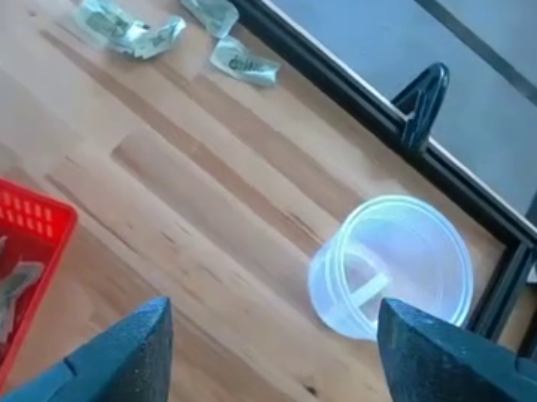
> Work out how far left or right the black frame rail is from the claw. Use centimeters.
Right by 13.9 centimetres
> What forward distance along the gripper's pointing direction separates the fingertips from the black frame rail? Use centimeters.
Approx. 36.5 centimetres
